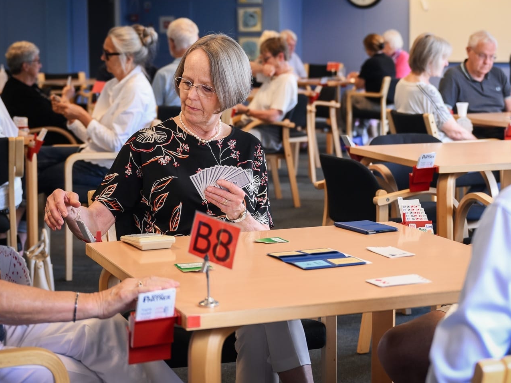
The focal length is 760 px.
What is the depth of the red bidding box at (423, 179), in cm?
310.0
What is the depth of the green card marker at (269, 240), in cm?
199.8
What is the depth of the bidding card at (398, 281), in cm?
160.3
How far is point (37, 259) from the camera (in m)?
3.057
